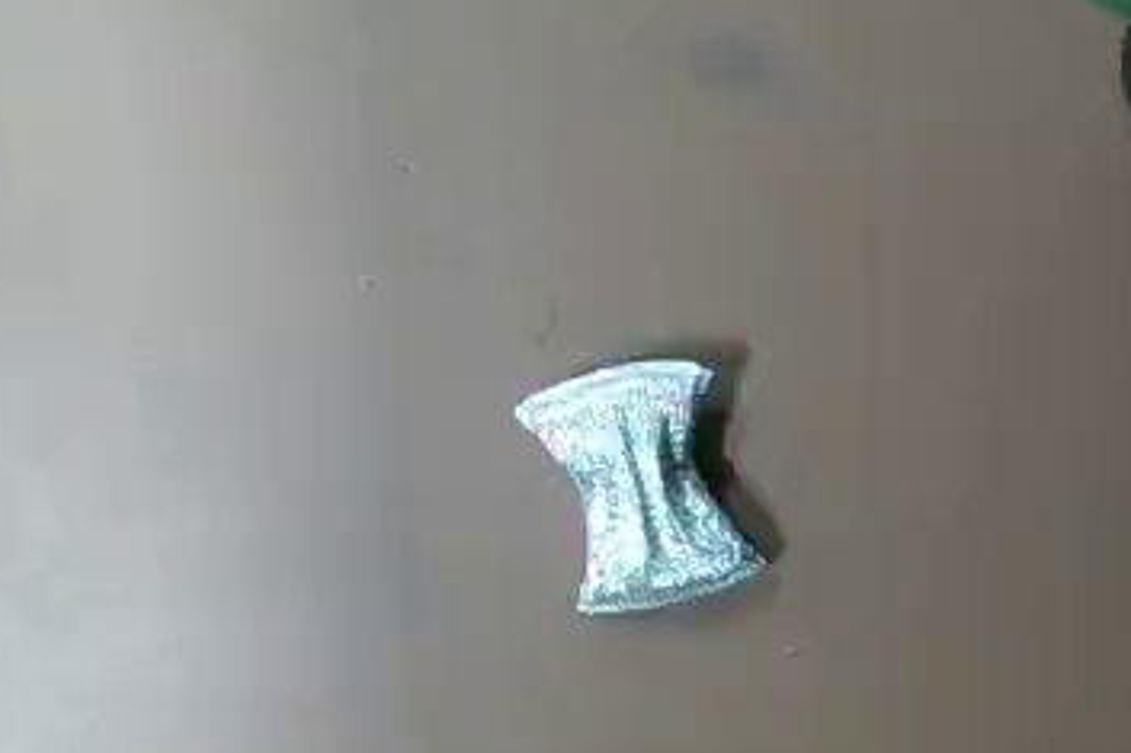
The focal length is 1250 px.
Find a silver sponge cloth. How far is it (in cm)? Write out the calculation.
Location: (613, 427)
Edge pixels: (607, 368), (681, 604)
Size in the image = sqrt((681 - 607)^2 + (604 - 368)^2) = 247 px
Physical size ≈ 12.1 cm
Distance from the camera = focal length * physical size / size in the image = 1250 * 12.1 / 247 = 61.2 cm
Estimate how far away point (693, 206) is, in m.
0.60
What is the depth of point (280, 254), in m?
0.60
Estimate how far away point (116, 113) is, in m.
0.59
